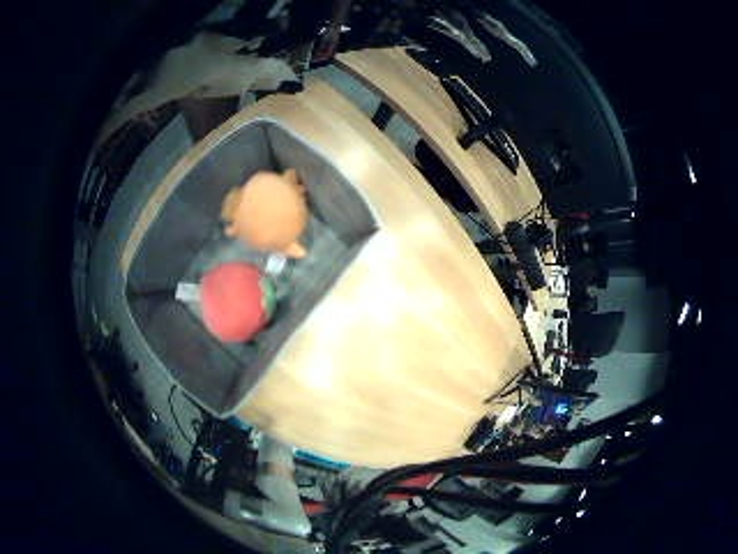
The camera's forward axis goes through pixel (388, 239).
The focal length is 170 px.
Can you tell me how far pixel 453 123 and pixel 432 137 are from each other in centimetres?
14.5

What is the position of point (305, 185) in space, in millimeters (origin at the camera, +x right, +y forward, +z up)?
(-132, 254, 106)

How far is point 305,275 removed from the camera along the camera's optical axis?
0.976 ft

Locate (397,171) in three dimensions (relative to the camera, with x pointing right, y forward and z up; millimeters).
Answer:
(27, 415, 201)

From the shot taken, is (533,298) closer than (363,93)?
Yes

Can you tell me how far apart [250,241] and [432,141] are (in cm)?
46.8

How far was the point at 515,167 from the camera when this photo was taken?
546 mm

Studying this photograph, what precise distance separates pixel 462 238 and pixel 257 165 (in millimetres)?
518

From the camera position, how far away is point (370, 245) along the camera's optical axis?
0.637 ft

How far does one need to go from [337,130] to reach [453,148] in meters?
0.315

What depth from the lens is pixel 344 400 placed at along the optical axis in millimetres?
307

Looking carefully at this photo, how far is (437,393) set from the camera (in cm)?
40.3

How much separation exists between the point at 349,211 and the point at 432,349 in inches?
15.62

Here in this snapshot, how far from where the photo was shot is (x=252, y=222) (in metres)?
0.198

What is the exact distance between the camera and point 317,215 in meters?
0.309

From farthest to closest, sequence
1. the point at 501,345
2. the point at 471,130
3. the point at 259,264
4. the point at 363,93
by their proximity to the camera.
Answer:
1. the point at 363,93
2. the point at 501,345
3. the point at 471,130
4. the point at 259,264

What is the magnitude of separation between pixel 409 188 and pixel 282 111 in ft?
1.259

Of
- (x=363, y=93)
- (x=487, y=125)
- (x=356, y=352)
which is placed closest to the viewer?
(x=356, y=352)

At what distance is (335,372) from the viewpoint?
31.0cm

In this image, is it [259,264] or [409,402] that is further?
[409,402]

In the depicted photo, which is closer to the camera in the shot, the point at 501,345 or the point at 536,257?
the point at 536,257

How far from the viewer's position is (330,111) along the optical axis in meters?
0.357

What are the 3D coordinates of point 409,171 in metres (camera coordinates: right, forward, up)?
(0.059, 0.429, 0.209)
